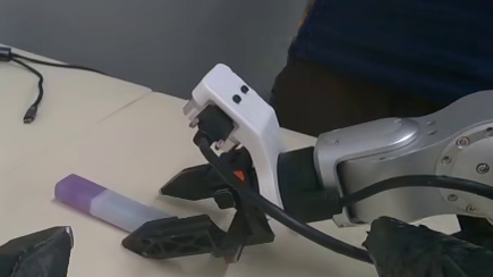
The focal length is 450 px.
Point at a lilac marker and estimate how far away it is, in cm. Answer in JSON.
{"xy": [75, 191], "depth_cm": 34.1}
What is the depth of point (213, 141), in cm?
26.3
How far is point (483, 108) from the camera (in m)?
0.225
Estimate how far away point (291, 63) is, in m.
0.696
